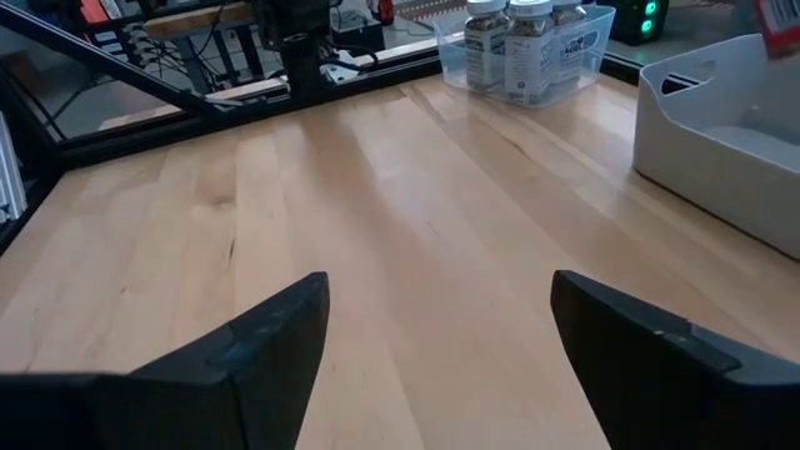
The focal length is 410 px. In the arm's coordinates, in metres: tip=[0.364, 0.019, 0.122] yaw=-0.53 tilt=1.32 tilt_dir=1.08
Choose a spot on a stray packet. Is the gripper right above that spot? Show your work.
Stray packet: pixel (776, 33)
Where the gripper would land: below the image
Offset right in the image ≈ 0.283 m
Offset up in the image ≈ 0.268 m
Image right, in the arm's axes = (cos(yaw), sin(yaw)) = (cos(-0.53), sin(-0.53)) = (0.863, -0.506)
Image up, in the arm's axes = (-sin(yaw), cos(yaw)) = (0.506, 0.863)
Move = offset right × image right + offset up × image up = 0.283 × (0.863, -0.506) + 0.268 × (0.506, 0.863) = (0.380, 0.088) m
Target = tip + move = (0.364, 0.019) + (0.380, 0.088) = (0.744, 0.107) m
Distance to move = √(0.380² + 0.088²) = 0.390 m
Lined up (within 0.02 m)? 0.390 ≥ 0.02, so no
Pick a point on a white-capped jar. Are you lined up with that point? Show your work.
White-capped jar: pixel (529, 38)
Where the gripper would land: below the image
Offset right in the image ≈ 0.125 m
Offset up in the image ≈ 0.396 m
Image right, in the arm's axes = (cos(yaw), sin(yaw)) = (cos(-0.53), sin(-0.53)) = (0.863, -0.506)
Image up, in the arm's axes = (-sin(yaw), cos(yaw)) = (0.506, 0.863)
Move = offset right × image right + offset up × image up = 0.125 × (0.863, -0.506) + 0.396 × (0.506, 0.863) = (0.308, 0.278) m
Target = tip + move = (0.364, 0.019) + (0.308, 0.278) = (0.672, 0.297) m
Distance to move = √(0.308² + 0.278²) = 0.415 m
Lined up (within 0.02 m)? 0.415 ≥ 0.02, so no
